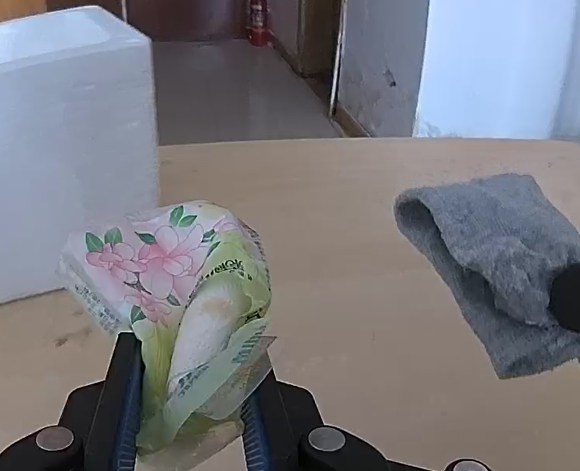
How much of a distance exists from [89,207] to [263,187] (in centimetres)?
18.5

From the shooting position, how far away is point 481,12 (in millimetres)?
1472

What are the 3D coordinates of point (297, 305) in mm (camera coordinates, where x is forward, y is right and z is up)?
(311, 5, -45)

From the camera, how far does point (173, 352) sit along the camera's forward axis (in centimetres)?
10.6

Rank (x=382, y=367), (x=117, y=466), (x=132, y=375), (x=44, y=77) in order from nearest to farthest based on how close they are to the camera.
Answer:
(x=117, y=466), (x=132, y=375), (x=44, y=77), (x=382, y=367)

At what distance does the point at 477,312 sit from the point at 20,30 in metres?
0.38

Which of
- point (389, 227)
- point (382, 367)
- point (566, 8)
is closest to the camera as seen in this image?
point (382, 367)

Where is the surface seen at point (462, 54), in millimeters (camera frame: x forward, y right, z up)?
(1553, 638, 624)

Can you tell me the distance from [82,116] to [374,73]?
1864 mm

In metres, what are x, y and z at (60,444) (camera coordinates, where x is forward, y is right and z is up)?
(0.071, -0.038, -0.037)

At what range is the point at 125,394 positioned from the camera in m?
0.09

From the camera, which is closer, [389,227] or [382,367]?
[382,367]

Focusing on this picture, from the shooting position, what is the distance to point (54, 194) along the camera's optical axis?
0.26m

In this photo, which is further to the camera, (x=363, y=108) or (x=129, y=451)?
(x=363, y=108)

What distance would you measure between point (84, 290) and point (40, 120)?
0.16m

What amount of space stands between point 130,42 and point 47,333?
0.18 metres

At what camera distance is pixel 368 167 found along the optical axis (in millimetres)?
475

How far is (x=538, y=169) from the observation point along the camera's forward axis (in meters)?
0.52

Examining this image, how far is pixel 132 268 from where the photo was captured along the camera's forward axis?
12.1 cm

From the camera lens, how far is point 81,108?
0.24 meters

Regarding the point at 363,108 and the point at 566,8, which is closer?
the point at 566,8

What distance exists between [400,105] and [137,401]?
180.2 centimetres

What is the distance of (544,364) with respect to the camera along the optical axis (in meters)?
0.12
